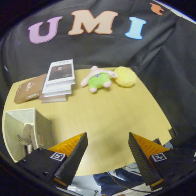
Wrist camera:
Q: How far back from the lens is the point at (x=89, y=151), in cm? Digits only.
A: 32.1
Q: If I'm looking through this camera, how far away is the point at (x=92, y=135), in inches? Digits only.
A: 14.8
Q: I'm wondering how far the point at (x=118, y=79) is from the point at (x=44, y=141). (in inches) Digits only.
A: 22.3
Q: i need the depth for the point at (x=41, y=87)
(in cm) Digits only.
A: 44.5
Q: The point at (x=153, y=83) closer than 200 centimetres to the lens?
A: Yes
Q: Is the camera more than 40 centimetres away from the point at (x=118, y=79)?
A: Yes
